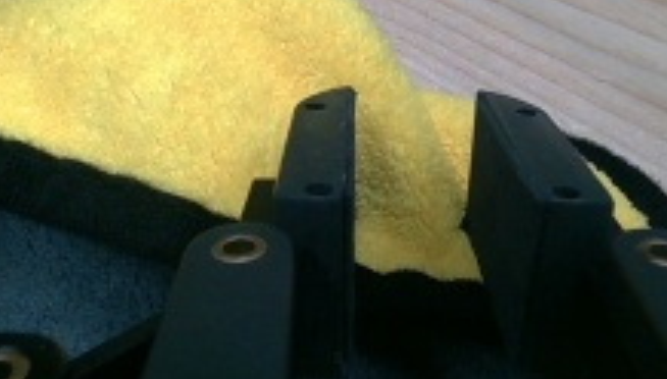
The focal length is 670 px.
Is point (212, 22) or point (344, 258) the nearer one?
point (344, 258)

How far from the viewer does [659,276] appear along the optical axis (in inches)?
2.50

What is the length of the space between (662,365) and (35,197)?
0.082 metres

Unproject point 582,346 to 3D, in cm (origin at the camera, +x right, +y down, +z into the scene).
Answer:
(2.8, 1.7, 7.5)

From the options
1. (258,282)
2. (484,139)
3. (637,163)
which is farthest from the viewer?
(637,163)

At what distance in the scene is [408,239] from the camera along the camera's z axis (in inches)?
3.99

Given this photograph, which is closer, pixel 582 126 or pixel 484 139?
pixel 484 139

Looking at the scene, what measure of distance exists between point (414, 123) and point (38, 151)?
5.7 cm

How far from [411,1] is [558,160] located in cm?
8.3

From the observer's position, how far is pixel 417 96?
0.112 m

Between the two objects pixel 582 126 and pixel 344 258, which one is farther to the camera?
pixel 582 126

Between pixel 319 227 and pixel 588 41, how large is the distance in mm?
101

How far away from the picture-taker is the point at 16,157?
9.9cm

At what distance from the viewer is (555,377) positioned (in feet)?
0.257

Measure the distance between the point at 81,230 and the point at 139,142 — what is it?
0.015 m

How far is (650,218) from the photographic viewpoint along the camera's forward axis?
0.105m

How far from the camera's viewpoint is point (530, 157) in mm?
81

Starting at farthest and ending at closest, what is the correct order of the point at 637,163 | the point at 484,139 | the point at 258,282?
the point at 637,163, the point at 484,139, the point at 258,282

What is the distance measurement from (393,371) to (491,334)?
1.5 centimetres

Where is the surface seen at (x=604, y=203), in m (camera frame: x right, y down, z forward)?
(0.029, 0.001, 0.071)

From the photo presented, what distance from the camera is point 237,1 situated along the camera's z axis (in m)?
0.108

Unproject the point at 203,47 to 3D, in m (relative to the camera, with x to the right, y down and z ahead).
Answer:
(-0.020, -0.022, 0.104)

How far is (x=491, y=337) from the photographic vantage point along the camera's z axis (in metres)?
0.094
